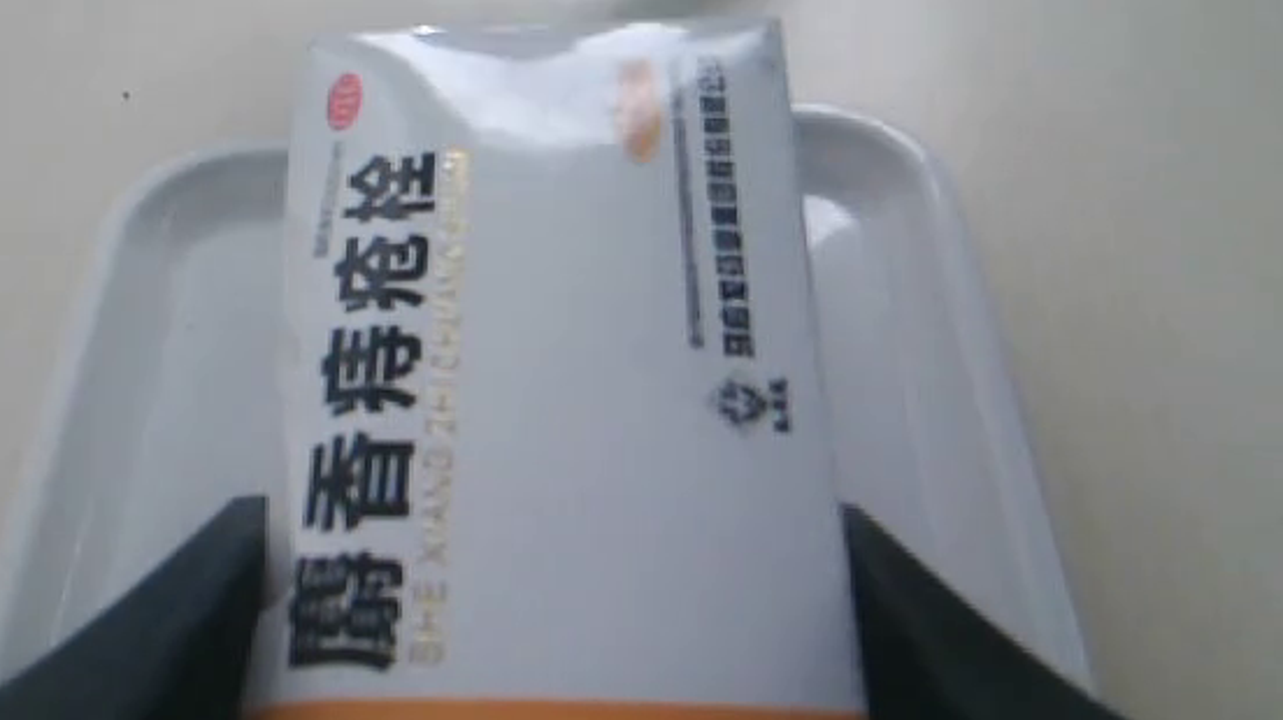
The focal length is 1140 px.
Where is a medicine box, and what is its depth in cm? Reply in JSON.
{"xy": [549, 491], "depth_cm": 9.8}
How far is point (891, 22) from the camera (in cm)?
29.7
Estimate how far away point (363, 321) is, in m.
0.11
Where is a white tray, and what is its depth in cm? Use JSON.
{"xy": [131, 356], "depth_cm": 25.7}
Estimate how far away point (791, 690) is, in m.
0.09
